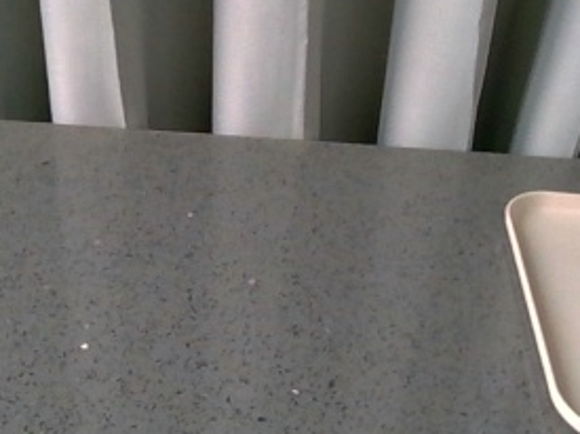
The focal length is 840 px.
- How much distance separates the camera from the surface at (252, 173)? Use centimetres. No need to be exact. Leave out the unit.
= 62
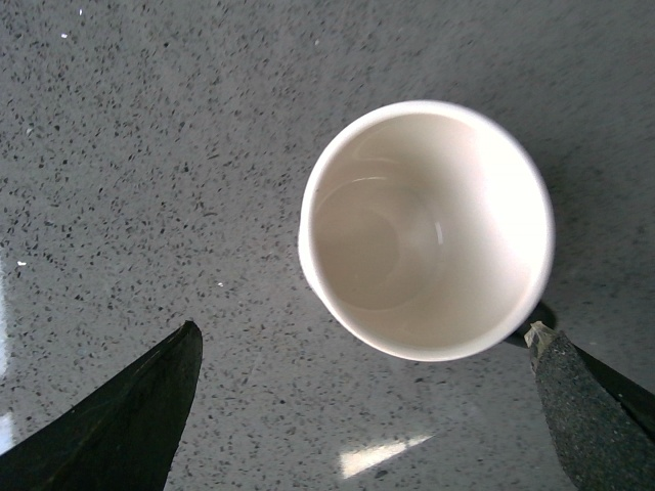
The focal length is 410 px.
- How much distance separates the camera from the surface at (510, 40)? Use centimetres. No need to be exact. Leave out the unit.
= 25
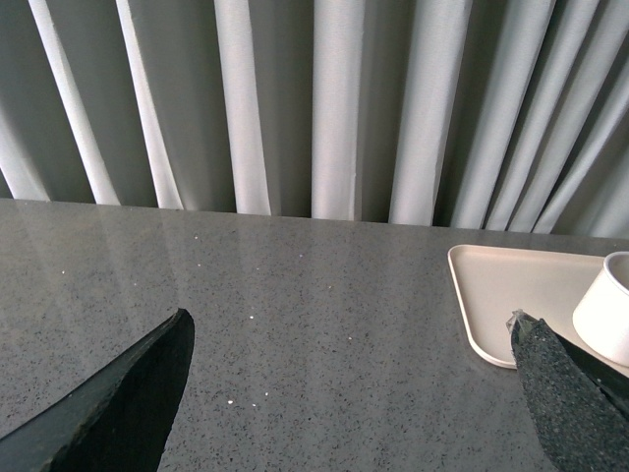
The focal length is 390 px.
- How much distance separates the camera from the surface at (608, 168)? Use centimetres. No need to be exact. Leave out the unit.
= 60
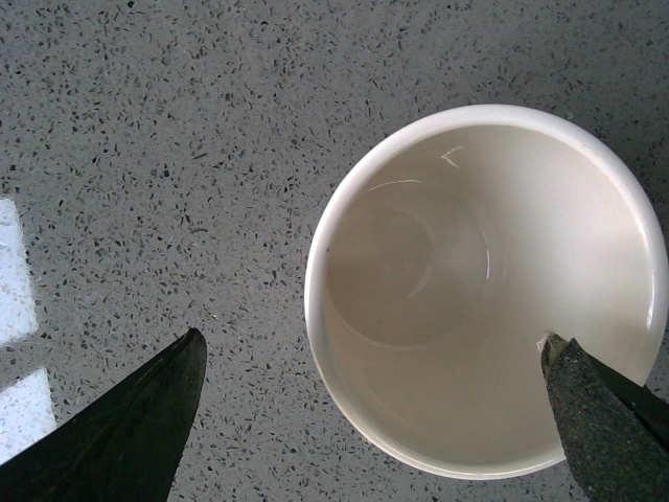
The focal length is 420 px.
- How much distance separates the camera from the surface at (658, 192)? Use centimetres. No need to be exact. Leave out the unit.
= 19
